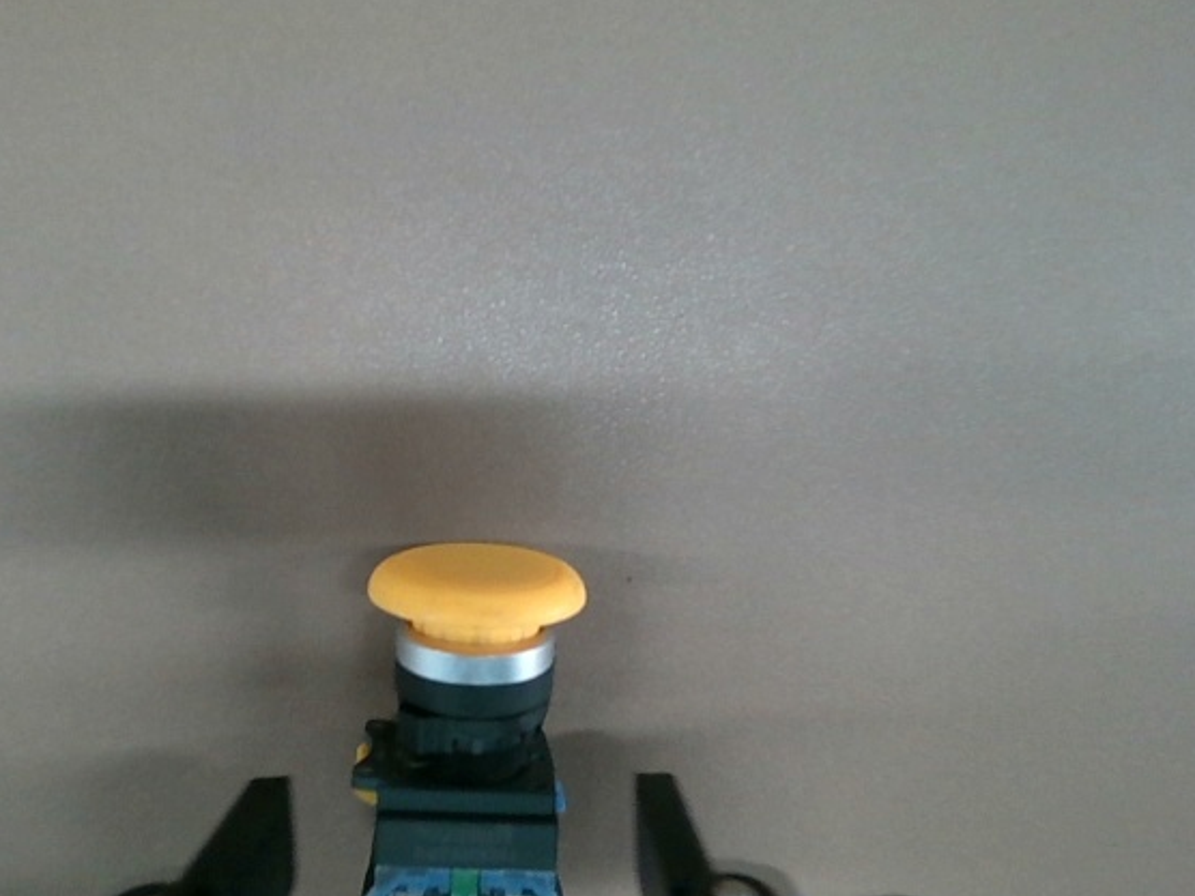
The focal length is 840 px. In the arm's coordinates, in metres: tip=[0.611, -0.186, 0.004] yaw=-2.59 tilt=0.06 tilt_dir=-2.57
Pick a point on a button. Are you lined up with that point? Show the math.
Button: at (465, 785)
Where the gripper would land: (462, 808)
Gap right in the image: about 0.001 m
Gap up in the image: about 0.016 m
Image right, in the arm's axes = (cos(yaw), sin(yaw)) = (cos(-2.59), sin(-2.59)) = (-0.852, -0.524)
Image up, in the arm's axes = (-sin(yaw), cos(yaw)) = (0.524, -0.852)
Move = gap right * image right + gap up * image up = 0.001 * (-0.852, -0.524) + 0.016 * (0.524, -0.852) = (0.008, -0.014) m
Goal = tip + move = (0.611, -0.186) + (0.008, -0.014) = (0.619, -0.200) m
Distance to move = sqrt(0.008^2 + (-0.014)^2) = 0.016 m
Lined up (within 0.02 m)? 0.016 < 0.02, so yes
